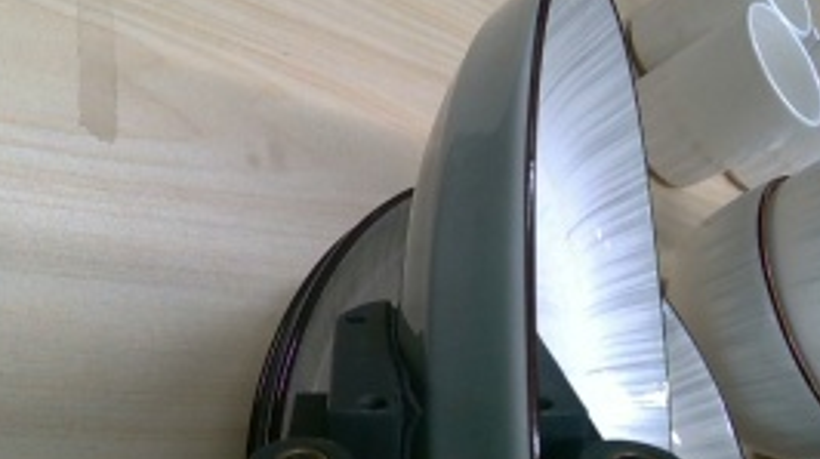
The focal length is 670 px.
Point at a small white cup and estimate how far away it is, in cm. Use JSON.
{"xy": [729, 97], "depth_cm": 29.1}
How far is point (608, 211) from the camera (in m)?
0.197
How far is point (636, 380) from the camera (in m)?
0.216
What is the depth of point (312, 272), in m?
0.167
